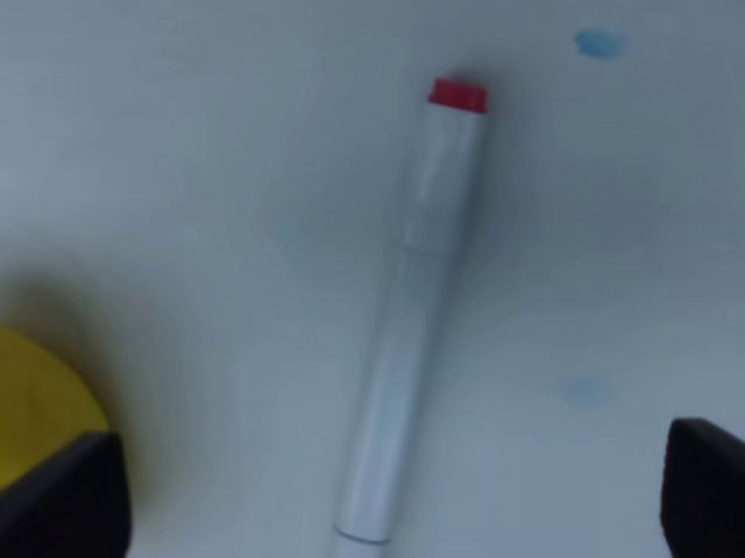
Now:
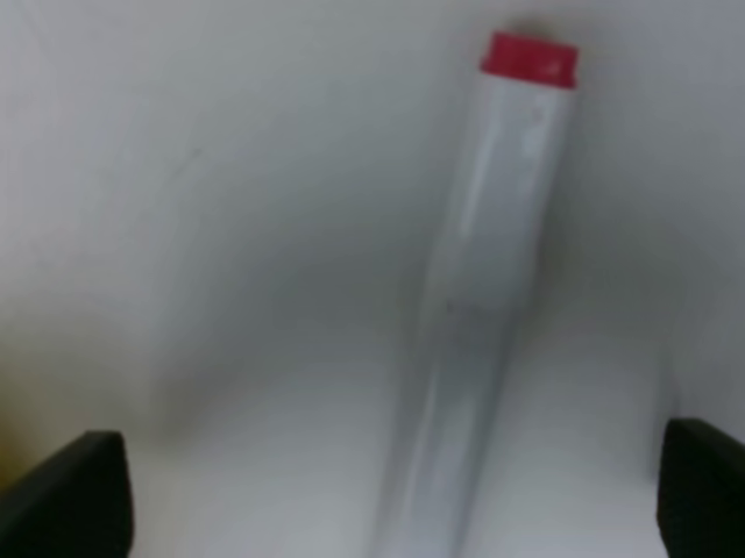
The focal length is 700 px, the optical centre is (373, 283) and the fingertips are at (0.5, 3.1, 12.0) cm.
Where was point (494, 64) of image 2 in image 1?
[435, 98]
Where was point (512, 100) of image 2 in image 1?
[447, 120]
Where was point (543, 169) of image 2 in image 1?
[467, 164]
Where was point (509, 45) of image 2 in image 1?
[444, 86]
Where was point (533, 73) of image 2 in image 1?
[460, 104]
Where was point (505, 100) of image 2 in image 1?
[442, 120]
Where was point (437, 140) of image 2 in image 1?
[397, 144]
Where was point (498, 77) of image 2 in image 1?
[438, 106]
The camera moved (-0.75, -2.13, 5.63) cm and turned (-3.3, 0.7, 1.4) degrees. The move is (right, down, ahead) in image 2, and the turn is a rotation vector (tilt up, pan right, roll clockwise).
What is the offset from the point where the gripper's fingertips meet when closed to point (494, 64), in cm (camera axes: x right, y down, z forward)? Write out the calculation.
Match in image 1: (435, 98)
Lens distortion: small
Without the rotation = (435, 98) rotated by (3.3, -0.7, -1.4) degrees = (422, 53)
Shift in x = 422 - 494 = -72 px
Pixels from centre = 422 - 373 = 49 px
Depth = (focal length * move right - pixels from centre * move ahead) / shift = (700 * (-0.75) - 49 * 5.63) / (-72) = (-525 - 275.87) / (-72) = -800.87 / (-72) = 11.1 cm
Right of the camera = (x - centre x) * depth / focal length = (494 - 373) * 11.1 / 700 = 1.9 cm
Down from the camera = (y - centre y) * depth / focal length = (64 - 283) * 11.1 / 700 = -3.5 cm
From the fingertips = (right, down, depth) - fingertips = (1.9, -3.5, 11.1) - (0.5, 3.1, 12.0) = (1.4, -6.6, -0.9) cm
Would the fingertips close on that exact spot? no
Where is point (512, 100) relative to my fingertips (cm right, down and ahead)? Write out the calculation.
Match in image 1: (447, 120)
Lens distortion: small
Without the rotation = (447, 120) rotated by (3.3, -0.7, -1.4) degrees = (435, 75)
Shift in x = 435 - 512 = -77 px
Pixels from centre = 435 - 373 = 62 px
Depth = (focal length * move right - pixels from centre * move ahead) / shift = (700 * (-0.75) - 62 * 5.63) / (-77) = (-525 - 349.06) / (-77) = -874.06 / (-77) = 11.4 cm
Right of the camera = (x - centre x) * depth / focal length = (512 - 373) * 11.4 / 700 = 2.3 cm
Down from the camera = (y - centre y) * depth / focal length = (100 - 283) * 11.4 / 700 = -3.0 cm
From the fingertips = (right, down, depth) - fingertips = (2.3, -3.0, 11.4) - (0.5, 3.1, 12.0) = (1.8, -6.1, -0.6) cm
Would the fingertips close on that exact spot? no
